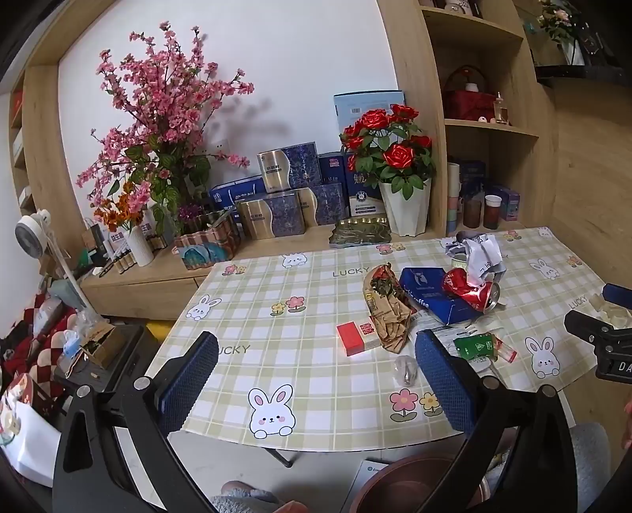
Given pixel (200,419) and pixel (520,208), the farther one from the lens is pixel (520,208).
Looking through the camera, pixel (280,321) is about 49.2 cm away.
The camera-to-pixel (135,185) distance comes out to 85.4 cm.
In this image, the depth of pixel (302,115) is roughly 86.6 cm.
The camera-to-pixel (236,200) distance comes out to 98.5 cm.
